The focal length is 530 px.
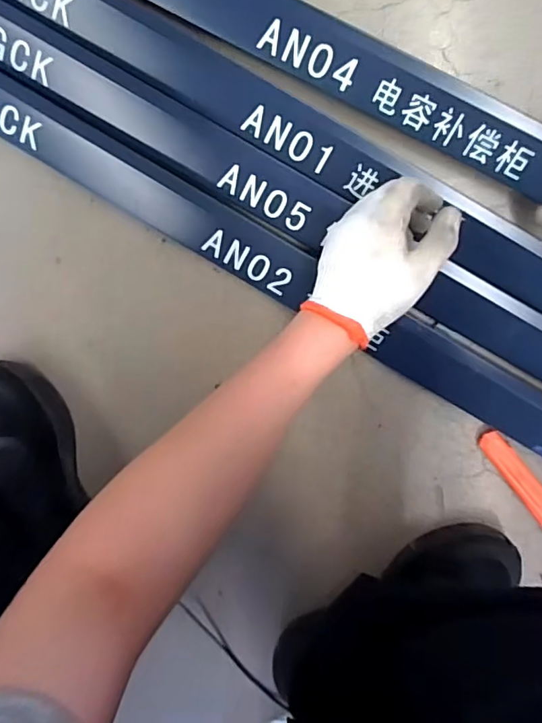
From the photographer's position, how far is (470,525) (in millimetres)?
620

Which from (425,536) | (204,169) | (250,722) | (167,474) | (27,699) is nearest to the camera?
(27,699)

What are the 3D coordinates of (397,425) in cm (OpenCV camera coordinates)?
(13.8, 6.4, 59.3)

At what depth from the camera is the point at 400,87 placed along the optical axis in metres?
0.438

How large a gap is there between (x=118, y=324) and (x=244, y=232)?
179 mm

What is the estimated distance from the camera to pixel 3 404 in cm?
54.9

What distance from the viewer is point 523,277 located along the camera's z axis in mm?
509

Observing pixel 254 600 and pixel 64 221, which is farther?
pixel 254 600

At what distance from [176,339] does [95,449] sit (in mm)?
155

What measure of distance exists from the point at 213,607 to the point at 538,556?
14.84 inches

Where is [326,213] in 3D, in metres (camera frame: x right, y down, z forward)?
(0.055, -0.148, 0.498)

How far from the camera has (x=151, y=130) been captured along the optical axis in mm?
500

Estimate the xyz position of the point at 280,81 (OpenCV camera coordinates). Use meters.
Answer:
(0.009, -0.265, 0.458)

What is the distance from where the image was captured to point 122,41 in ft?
1.540

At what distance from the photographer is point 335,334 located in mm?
424

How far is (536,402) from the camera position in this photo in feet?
1.808

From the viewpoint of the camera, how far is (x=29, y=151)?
507 millimetres

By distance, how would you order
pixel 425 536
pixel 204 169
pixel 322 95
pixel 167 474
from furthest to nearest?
pixel 425 536 → pixel 204 169 → pixel 322 95 → pixel 167 474

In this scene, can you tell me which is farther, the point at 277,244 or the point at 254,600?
the point at 254,600

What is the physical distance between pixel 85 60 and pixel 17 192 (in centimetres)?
15.3

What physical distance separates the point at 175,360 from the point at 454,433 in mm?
312

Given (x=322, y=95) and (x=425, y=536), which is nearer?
(x=322, y=95)

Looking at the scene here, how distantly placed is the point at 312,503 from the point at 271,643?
0.183 meters
